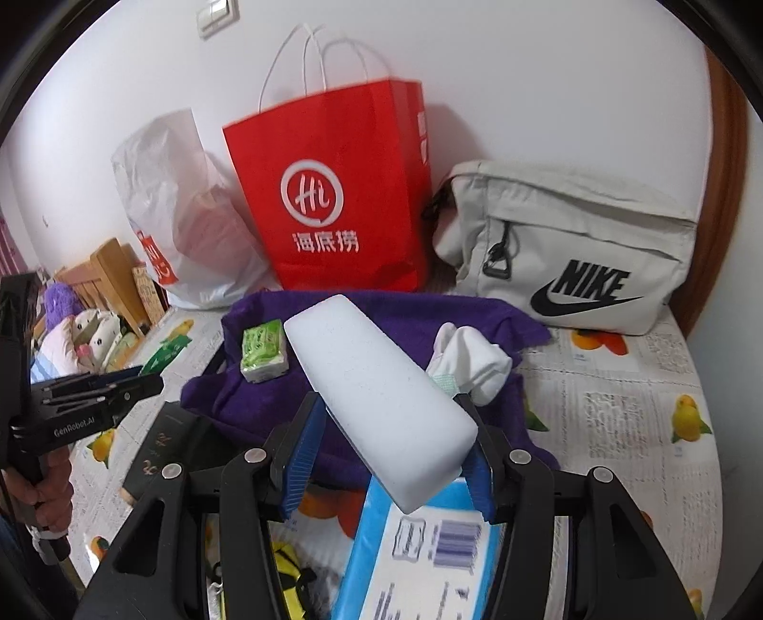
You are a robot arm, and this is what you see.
Prompt: Which is nearer to bumping into the top border of the picture: the blue-and-white pack @ x=427, y=563 or the white sponge block @ x=411, y=436?
Response: The white sponge block

Prompt: If pixel size alone were used to judge real size, would that method underestimate or overestimate the white sponge block @ x=411, y=436 relative to the blue-and-white pack @ x=427, y=563?
Response: Overestimate

